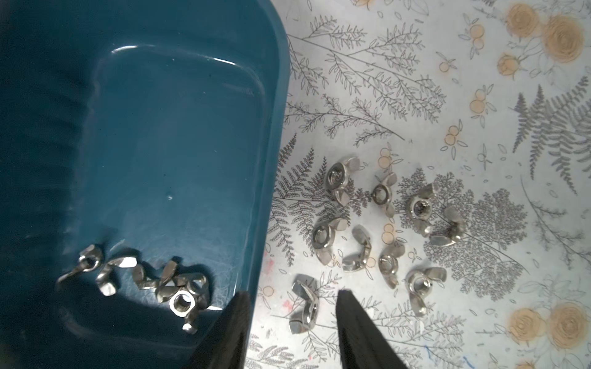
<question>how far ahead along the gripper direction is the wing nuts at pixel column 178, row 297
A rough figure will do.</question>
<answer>The axial distance from the jaws to the wing nuts at pixel column 178, row 297 is 4 cm.</answer>
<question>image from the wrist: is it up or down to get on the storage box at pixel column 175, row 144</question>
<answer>From the wrist cam's viewpoint, getting the tool on the storage box at pixel column 175, row 144 means going up.</answer>
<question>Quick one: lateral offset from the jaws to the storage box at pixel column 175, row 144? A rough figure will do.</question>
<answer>The TCP must translate sideways to align with the storage box at pixel column 175, row 144, by 9 cm left.</answer>
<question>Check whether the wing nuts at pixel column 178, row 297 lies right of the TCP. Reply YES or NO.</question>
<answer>NO.</answer>
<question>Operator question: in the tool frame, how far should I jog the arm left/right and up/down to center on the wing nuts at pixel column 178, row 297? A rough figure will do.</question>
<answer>Aligning the claw with the wing nuts at pixel column 178, row 297 in the gripper frame takes 9 cm left and 6 cm down.</answer>
